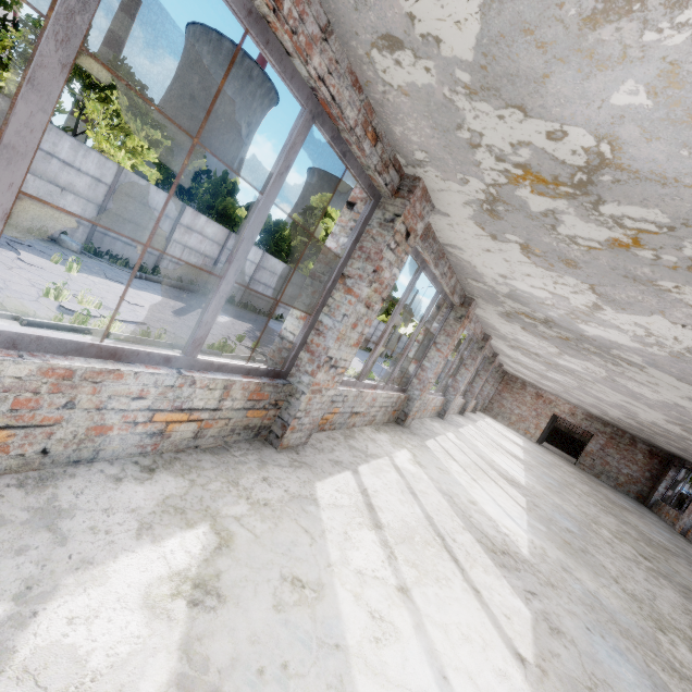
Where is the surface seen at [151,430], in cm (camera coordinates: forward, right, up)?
(256, -143, -62)

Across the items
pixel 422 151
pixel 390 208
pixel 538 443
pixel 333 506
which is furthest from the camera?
pixel 538 443

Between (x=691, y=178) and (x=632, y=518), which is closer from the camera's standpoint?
(x=691, y=178)

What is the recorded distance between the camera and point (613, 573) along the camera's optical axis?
5568mm

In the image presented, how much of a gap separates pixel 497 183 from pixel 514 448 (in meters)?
13.6

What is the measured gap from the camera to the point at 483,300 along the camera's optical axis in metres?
7.21

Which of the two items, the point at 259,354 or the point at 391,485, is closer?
the point at 391,485

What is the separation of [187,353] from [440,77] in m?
2.51

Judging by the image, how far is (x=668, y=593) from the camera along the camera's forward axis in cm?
609

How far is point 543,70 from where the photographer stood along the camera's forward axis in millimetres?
1749

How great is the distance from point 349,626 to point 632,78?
323cm

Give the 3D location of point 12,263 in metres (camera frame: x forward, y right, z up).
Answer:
(8.65, -8.29, 2.04)

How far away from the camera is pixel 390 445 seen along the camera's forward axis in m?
6.00

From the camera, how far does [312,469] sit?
12.4 ft

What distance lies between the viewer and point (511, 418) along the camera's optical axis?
76.5 feet

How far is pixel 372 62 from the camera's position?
90.9 inches

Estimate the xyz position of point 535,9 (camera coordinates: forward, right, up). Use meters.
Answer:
(1.50, 0.82, 1.45)

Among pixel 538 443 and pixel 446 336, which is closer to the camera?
pixel 446 336

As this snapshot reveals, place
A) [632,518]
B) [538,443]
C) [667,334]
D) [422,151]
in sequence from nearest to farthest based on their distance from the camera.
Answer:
[422,151] → [667,334] → [632,518] → [538,443]

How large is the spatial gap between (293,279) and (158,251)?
33.0 feet

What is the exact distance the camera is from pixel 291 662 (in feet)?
5.73

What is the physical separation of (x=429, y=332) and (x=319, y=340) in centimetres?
460

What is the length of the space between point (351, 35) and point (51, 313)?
7.89 m
